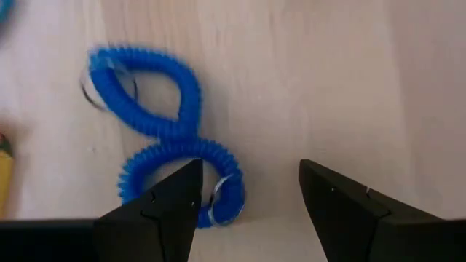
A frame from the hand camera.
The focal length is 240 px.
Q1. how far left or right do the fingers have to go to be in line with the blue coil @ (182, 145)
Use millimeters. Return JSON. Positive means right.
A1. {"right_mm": -33}

